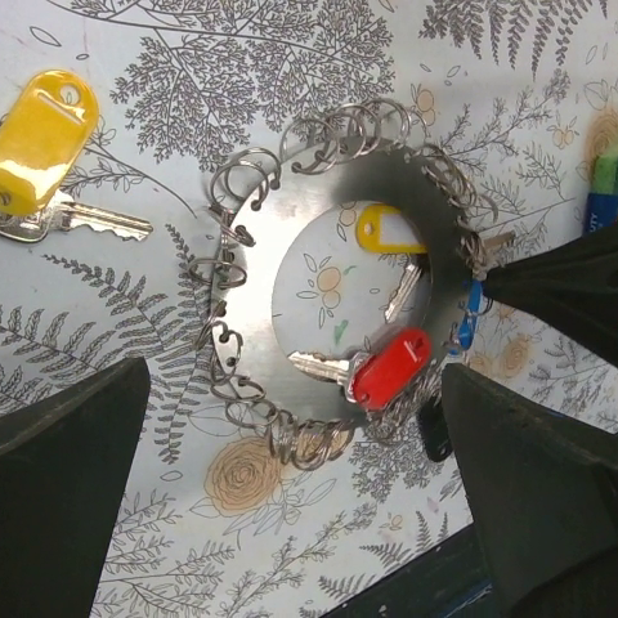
### To bring the camera into contact with one of the yellow tag at pixel <31, 153> or the red tag at pixel <383, 376>, which needs less travel?
the yellow tag

### A robot reported the red tag at pixel <383, 376> as the less distant object compared with the yellow tag at pixel <31, 153>. Was that report accurate?
no

### If the red tag at pixel <383, 376> and the yellow tag at pixel <31, 153> swapped places, would the red tag at pixel <383, 376> end up farther right in the picture?
no

### From the camera's own point of view, is the yellow tag at pixel <31, 153> toward its left or right?
left

